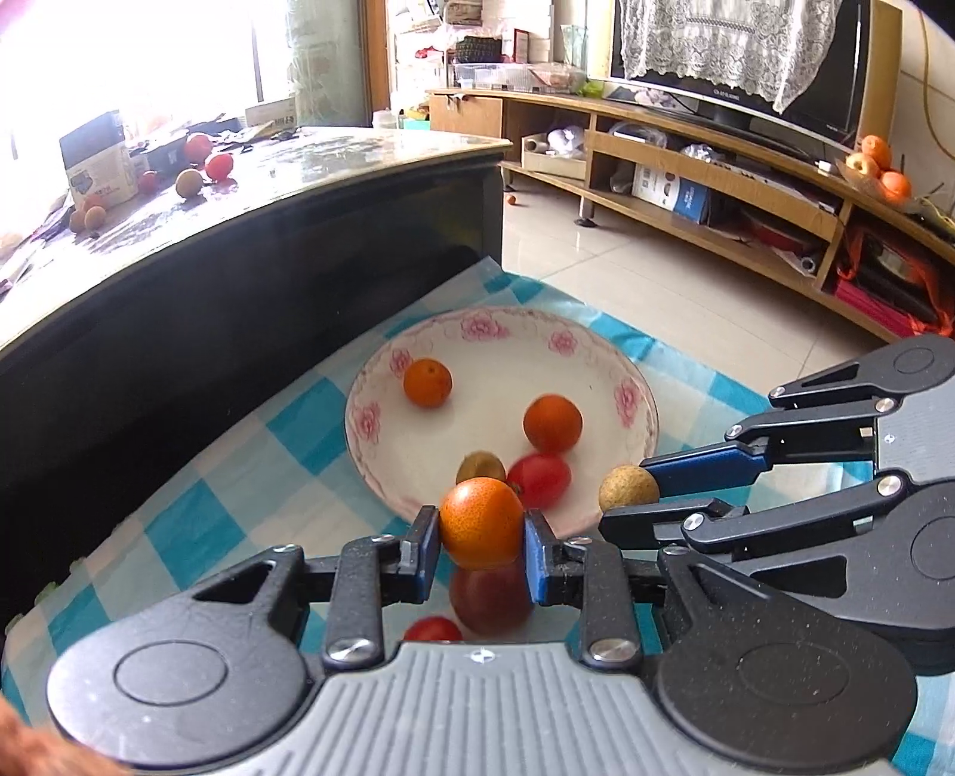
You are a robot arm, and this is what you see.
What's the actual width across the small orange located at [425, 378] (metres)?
0.031 m
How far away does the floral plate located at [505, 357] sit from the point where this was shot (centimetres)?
31.1 cm
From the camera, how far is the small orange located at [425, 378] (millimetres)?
271 mm
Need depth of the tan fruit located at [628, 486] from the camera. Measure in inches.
6.3 in
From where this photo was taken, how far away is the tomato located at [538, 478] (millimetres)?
224 mm
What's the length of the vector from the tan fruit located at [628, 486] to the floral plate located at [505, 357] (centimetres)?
16.9 cm
